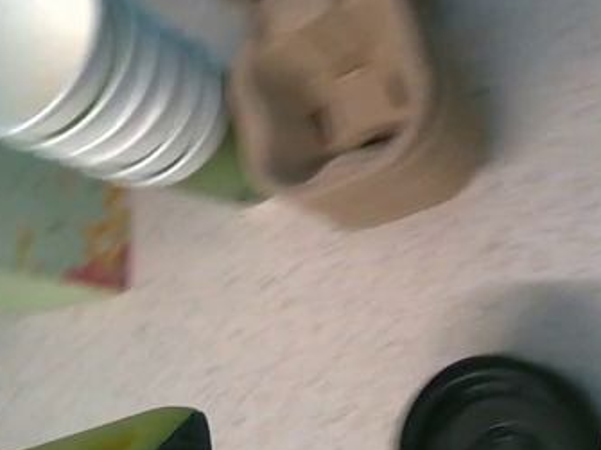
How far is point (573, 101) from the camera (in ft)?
1.24

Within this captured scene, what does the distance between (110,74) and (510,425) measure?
0.24m

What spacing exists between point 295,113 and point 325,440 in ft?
0.62

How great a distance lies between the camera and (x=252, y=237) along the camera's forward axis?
0.48 m

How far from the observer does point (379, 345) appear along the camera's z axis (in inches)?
16.14

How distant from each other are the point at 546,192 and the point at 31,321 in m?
0.40

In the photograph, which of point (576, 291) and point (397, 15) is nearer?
point (397, 15)

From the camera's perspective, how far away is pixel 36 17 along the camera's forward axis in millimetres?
359

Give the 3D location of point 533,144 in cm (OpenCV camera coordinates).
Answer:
(13.2, -4.6, 38.5)

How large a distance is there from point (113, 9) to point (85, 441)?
0.887 feet

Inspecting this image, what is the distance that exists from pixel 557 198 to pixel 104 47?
0.24 metres

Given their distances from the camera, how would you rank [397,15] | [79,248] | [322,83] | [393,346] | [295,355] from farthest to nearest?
1. [79,248]
2. [295,355]
3. [393,346]
4. [322,83]
5. [397,15]

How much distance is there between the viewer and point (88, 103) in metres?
0.32

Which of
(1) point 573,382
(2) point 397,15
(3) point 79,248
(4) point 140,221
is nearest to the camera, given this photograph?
(2) point 397,15

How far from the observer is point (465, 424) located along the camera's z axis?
0.32 meters

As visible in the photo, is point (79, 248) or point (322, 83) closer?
point (322, 83)

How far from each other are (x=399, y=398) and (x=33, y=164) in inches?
10.96

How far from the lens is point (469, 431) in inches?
12.70

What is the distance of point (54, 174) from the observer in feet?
1.62

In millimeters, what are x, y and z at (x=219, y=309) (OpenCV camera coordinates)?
(-52, 55, 478)

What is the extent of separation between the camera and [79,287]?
0.50m

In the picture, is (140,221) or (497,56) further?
(140,221)

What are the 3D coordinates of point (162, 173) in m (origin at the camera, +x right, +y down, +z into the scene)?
(-0.071, -0.027, 0.375)
